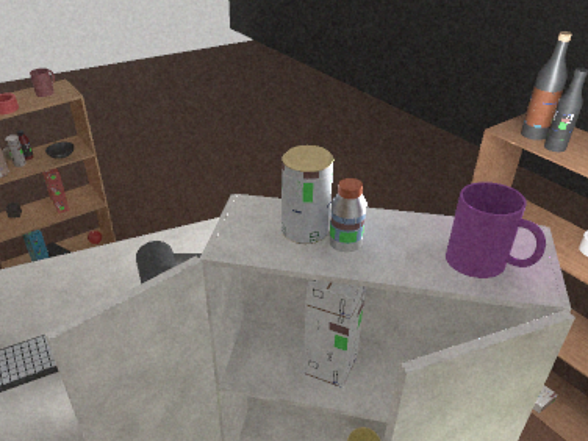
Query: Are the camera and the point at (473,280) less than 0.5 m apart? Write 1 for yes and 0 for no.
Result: 0
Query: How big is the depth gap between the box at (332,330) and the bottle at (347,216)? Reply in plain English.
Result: It's 0.116 m farther away.
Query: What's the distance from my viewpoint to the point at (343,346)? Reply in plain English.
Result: 0.866 m, roughly.
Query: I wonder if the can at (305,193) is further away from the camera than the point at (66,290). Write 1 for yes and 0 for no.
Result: 0
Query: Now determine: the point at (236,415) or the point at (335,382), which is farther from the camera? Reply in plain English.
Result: The point at (236,415), by depth.
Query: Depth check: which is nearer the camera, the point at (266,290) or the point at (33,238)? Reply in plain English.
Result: The point at (266,290) is closer to the camera.
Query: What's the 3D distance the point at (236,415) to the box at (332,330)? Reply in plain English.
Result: ~0.361 m
